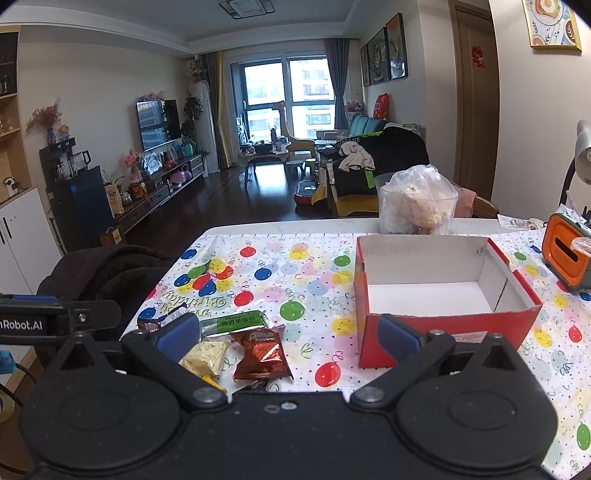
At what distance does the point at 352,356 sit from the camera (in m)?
0.389

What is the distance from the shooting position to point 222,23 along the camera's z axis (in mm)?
2938

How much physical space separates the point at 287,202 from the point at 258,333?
108.81 inches

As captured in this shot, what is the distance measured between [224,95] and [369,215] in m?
3.714

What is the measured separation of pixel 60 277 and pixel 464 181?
9.035 feet

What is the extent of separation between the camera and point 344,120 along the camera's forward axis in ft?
14.685

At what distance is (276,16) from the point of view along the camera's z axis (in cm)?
290.3

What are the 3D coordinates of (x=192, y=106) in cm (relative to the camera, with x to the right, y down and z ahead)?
(-163.9, -244.7, 396.9)

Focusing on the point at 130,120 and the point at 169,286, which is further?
the point at 130,120

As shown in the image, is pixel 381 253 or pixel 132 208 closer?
pixel 381 253

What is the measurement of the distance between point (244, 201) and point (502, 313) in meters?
3.174

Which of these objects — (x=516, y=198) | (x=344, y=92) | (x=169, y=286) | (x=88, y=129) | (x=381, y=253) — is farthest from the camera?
(x=344, y=92)

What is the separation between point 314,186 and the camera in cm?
309.1

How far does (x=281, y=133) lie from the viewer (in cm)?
462.6

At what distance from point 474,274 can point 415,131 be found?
1952 millimetres

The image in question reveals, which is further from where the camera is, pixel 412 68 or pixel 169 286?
pixel 412 68

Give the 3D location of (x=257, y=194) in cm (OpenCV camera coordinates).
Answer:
(-41.8, -73.8, 344.2)

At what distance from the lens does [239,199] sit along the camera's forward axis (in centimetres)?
335.0

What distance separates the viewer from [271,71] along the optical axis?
4.229 meters

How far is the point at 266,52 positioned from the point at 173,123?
209.5cm

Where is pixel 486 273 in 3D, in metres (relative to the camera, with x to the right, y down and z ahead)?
(0.396, 0.042, 0.452)

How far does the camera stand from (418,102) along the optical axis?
1969 millimetres

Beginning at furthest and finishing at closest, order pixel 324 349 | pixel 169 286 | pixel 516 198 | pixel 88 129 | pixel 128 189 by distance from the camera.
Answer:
1. pixel 128 189
2. pixel 88 129
3. pixel 516 198
4. pixel 169 286
5. pixel 324 349
